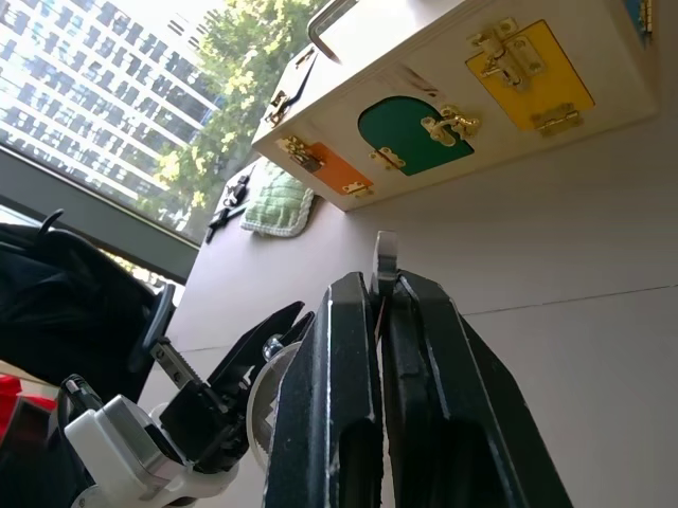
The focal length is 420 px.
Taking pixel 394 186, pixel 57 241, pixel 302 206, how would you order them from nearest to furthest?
1. pixel 394 186
2. pixel 302 206
3. pixel 57 241

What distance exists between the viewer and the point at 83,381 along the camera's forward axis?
24.6cm

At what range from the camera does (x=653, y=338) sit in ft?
0.669

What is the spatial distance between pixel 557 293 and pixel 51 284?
2.993 feet

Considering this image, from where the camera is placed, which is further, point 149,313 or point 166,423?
point 149,313

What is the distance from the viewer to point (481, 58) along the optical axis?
0.832 ft

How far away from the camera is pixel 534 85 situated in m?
0.260

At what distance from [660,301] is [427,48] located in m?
0.192

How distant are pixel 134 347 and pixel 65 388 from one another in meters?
0.670

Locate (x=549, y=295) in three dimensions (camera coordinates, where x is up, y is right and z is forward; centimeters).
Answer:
(-2.5, 13.2, 25.4)

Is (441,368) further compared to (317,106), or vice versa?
(317,106)

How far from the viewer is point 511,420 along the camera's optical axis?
0.059 m

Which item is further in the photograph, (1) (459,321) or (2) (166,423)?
(2) (166,423)

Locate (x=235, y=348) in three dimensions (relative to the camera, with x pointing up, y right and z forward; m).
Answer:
(-0.060, -0.061, 0.266)

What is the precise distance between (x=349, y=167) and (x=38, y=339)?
79.8 centimetres

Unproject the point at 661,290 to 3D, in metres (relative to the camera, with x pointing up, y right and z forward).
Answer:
(-0.018, 0.168, 0.211)

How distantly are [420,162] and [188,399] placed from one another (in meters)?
0.255

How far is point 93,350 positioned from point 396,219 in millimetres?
789

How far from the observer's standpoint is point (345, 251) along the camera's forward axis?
44.4cm

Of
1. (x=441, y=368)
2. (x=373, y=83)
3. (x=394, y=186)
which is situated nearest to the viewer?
(x=441, y=368)

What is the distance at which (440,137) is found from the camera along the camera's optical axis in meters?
0.319

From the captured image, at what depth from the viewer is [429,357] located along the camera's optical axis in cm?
6.6

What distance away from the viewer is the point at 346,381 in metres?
0.061
